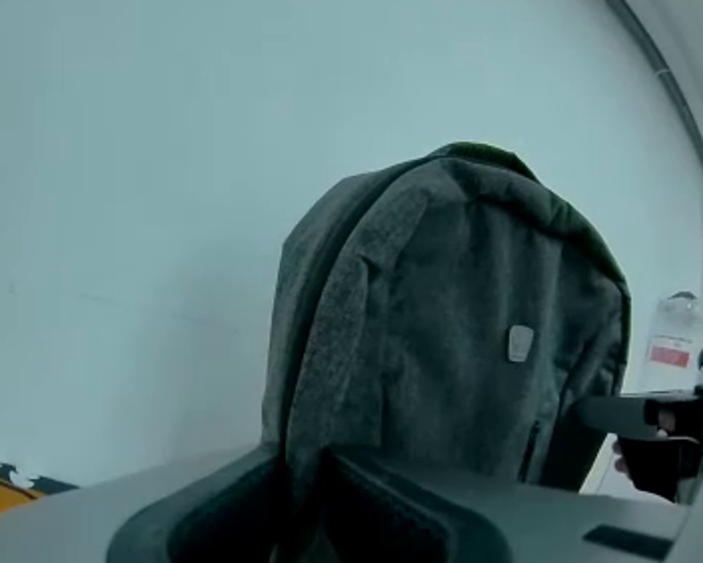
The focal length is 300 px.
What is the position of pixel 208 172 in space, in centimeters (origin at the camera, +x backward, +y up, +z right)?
(-36.6, 15.1, -18.9)

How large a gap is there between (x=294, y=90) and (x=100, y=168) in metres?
0.30

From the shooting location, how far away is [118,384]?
0.32 m

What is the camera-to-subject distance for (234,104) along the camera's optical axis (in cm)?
37.7

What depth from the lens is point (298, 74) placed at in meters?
0.42

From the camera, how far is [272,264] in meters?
0.41

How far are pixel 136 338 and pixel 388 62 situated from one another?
0.61 metres

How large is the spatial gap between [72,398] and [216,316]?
23.9cm

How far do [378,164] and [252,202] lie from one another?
0.704ft

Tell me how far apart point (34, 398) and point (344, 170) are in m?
0.57

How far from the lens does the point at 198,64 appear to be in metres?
0.35

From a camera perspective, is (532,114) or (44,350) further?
(532,114)

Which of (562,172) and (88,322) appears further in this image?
(562,172)

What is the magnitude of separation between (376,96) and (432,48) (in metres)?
0.20

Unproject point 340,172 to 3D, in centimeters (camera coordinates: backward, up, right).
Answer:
(-45.1, 16.7, -1.4)

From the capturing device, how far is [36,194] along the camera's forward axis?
0.26 meters

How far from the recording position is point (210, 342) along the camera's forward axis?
1.222 ft

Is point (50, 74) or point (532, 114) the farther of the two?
point (532, 114)

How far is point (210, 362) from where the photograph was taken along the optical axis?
0.37 metres

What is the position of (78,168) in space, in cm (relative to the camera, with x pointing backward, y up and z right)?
(-28.7, 15.6, -35.1)

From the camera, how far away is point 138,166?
32.4 centimetres
